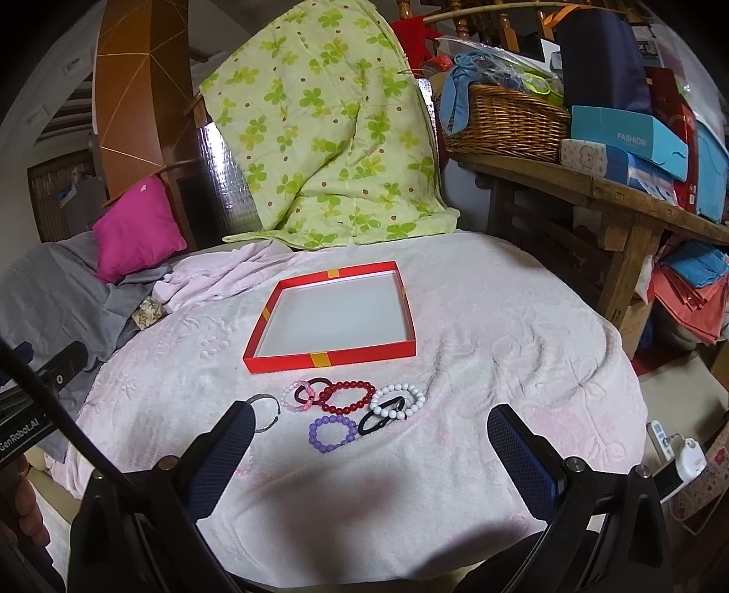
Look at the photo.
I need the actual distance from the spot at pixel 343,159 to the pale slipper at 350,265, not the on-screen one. The camera can't see the pale slipper from here.
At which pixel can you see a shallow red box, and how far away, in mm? 292,361, 397 mm
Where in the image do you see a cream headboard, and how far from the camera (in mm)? I can't spot any cream headboard.
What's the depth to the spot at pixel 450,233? 826 mm
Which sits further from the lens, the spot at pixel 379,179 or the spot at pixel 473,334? the spot at pixel 379,179
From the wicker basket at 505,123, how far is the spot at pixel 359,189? 556 mm
